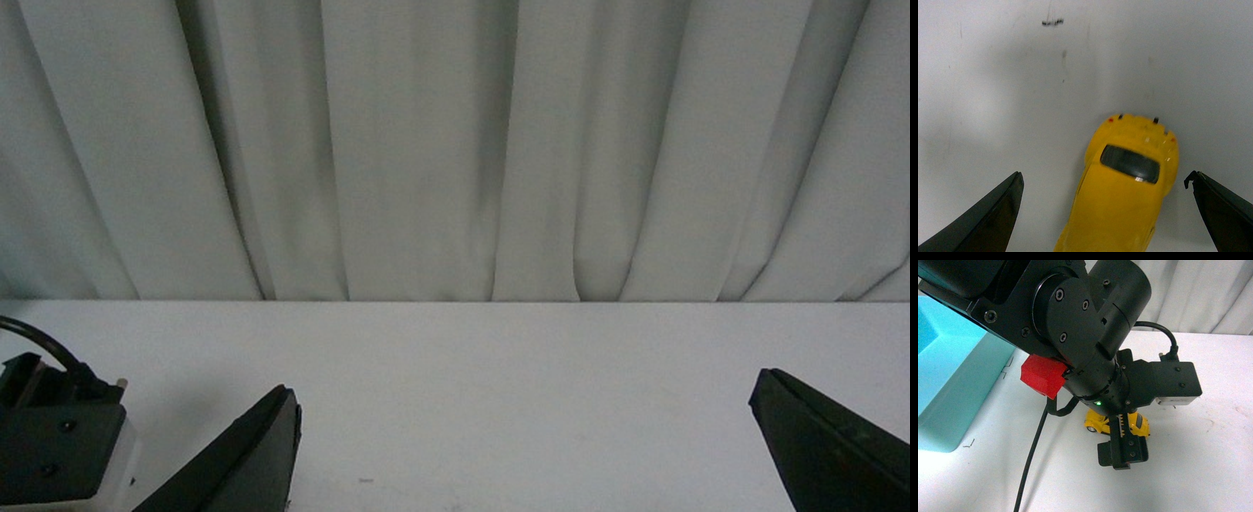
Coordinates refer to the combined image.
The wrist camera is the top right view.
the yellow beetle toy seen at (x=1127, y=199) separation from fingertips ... 0.021 meters
